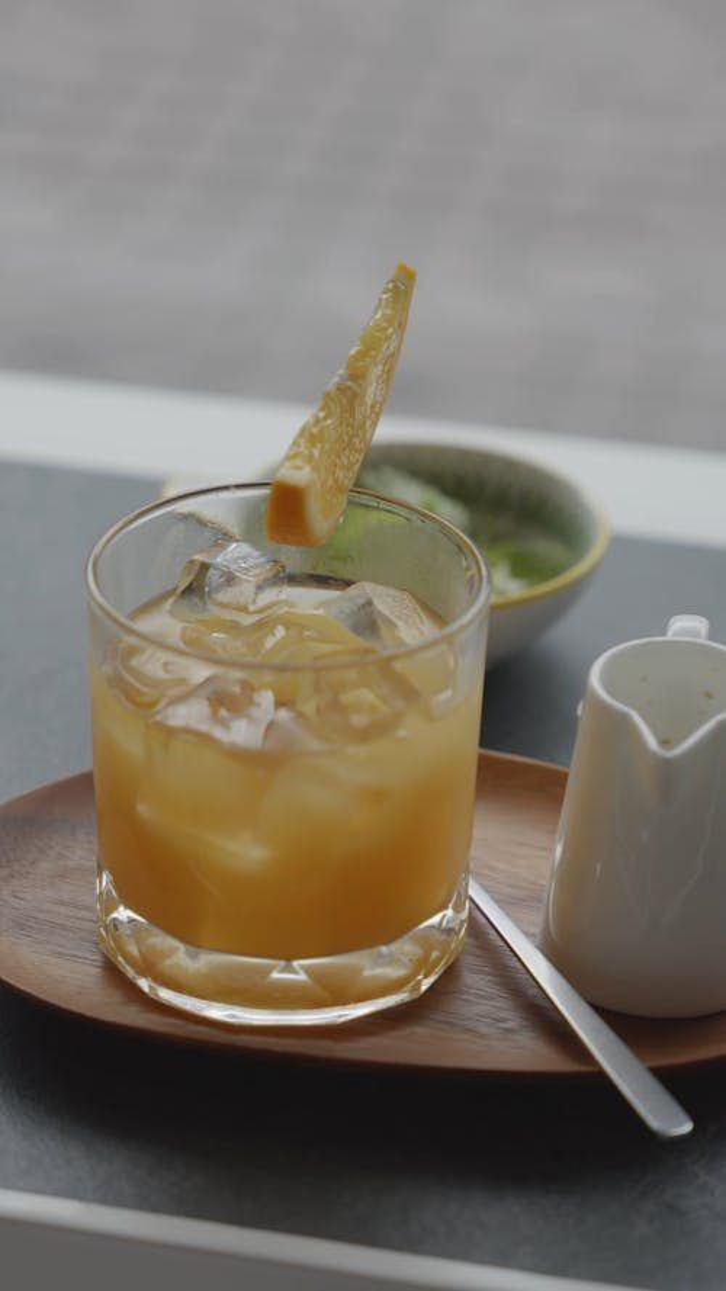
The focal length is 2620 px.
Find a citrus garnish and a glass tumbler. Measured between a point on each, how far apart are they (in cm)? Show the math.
Citrus garnish: at (340, 427), depth ≈ 55.7 cm
Glass tumbler: at (283, 755), depth ≈ 53.0 cm
Offset across the image ≈ 7.0 cm
Depth offset = 55.7 − 53.0 = 2.7 cm
Straight-line distance = √(offset across the image² + depth offset²) = √(7.0² + 2.7²) = 7.5 cm
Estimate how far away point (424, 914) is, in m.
0.562
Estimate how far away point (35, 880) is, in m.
0.606
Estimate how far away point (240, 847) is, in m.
0.538
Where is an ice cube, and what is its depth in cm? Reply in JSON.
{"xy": [221, 712], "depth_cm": 53.4}
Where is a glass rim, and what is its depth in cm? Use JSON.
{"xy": [286, 667], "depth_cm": 52.1}
